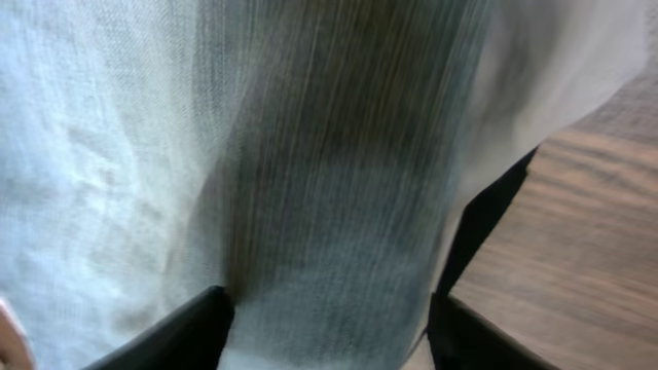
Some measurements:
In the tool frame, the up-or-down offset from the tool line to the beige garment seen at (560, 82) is 5.9 centimetres up.
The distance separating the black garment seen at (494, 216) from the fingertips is 8.6 centimetres.
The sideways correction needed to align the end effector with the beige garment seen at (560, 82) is 6.0 centimetres to the right.
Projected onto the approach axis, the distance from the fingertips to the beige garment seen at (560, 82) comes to 1.7 centimetres.
